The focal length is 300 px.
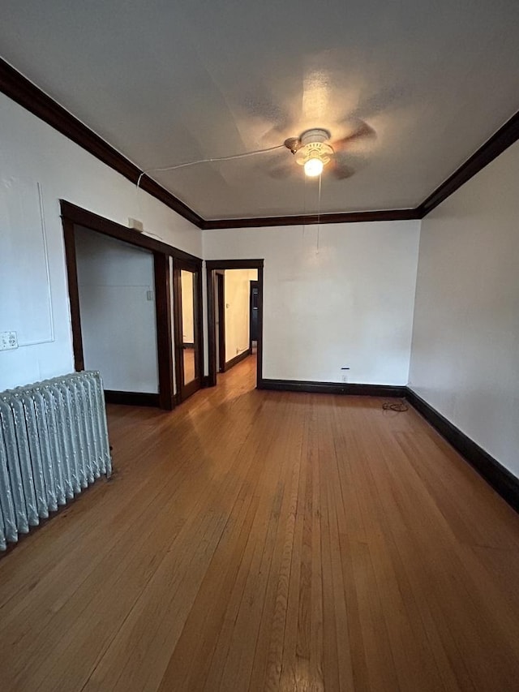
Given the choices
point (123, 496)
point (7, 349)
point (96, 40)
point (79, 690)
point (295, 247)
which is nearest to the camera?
point (79, 690)

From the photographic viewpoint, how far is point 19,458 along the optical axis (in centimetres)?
164

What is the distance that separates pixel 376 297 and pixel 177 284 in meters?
2.76

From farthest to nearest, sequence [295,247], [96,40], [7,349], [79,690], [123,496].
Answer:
[295,247], [123,496], [7,349], [96,40], [79,690]

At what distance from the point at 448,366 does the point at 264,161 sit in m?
2.67

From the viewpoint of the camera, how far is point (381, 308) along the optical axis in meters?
4.22

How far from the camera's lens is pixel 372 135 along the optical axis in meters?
2.23

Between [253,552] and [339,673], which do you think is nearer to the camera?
[339,673]

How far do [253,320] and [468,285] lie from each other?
6546 mm

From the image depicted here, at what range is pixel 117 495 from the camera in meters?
2.13

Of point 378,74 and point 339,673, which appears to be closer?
point 339,673

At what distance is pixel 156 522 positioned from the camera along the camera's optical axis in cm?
185

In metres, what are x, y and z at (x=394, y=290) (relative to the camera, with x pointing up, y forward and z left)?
(0.77, 4.15, -1.90)

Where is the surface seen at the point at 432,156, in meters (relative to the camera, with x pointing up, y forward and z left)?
(1.65, 2.59, -1.52)

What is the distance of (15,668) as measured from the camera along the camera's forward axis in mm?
1100

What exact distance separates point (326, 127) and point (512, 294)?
1803 millimetres

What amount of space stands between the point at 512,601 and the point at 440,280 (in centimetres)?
284

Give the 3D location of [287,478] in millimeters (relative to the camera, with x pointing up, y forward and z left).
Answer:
(-1036, 2316, -219)

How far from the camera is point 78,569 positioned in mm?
1529

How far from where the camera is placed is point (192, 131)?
218 cm

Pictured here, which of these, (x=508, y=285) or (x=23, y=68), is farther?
(x=508, y=285)

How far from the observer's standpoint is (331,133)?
7.24 feet

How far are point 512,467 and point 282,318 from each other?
10.3 ft
